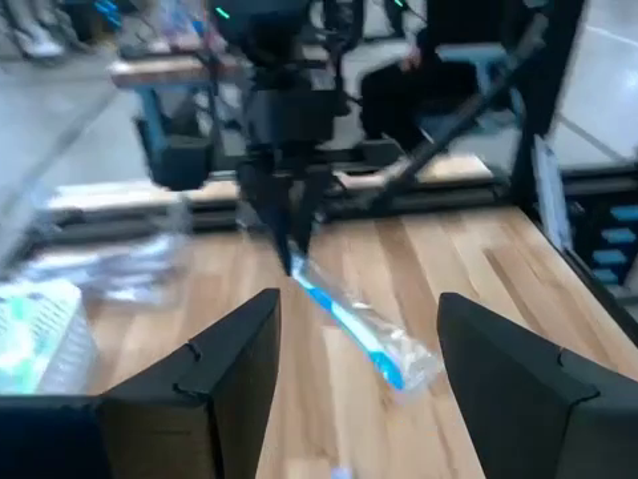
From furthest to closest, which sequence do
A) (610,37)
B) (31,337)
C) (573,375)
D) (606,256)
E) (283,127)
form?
(610,37), (606,256), (31,337), (283,127), (573,375)

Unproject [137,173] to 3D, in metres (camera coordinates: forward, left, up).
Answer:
(2.761, 1.160, 0.421)

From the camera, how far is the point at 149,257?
1.825ft

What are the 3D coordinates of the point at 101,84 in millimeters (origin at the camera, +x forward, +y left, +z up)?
(4369, 2204, 1571)

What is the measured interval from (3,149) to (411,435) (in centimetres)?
384.1

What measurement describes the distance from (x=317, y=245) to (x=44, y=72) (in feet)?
18.147

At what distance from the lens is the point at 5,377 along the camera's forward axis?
16.07 inches

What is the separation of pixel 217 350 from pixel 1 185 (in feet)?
10.994

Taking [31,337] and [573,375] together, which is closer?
[573,375]

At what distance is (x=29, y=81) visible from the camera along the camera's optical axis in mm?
4556

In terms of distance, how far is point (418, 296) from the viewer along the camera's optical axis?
511mm

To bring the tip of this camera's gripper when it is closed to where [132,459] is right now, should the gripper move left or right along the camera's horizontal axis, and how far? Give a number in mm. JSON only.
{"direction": "left", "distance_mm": 28}

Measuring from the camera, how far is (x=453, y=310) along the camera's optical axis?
0.095m

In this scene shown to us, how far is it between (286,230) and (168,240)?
0.995 ft

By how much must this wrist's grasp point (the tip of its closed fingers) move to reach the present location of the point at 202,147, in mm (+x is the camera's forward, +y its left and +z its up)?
(196, 93, 85)

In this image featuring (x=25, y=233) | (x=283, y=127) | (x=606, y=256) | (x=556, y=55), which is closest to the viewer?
(x=283, y=127)

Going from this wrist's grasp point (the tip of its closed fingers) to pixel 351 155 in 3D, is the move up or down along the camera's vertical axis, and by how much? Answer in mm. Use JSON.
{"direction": "up", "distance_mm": 86}

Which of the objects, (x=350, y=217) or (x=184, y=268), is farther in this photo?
(x=350, y=217)

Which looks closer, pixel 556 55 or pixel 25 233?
pixel 556 55

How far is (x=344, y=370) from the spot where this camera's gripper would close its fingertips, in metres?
0.342

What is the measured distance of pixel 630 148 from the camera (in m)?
2.577

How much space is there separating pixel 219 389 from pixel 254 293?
1.566 ft

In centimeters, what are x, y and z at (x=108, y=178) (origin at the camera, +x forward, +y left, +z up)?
(270.7, 132.2, 38.0)

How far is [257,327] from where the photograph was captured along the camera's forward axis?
0.083 metres

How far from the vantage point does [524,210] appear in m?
0.641

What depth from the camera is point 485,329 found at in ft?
0.271

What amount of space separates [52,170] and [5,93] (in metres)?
2.202
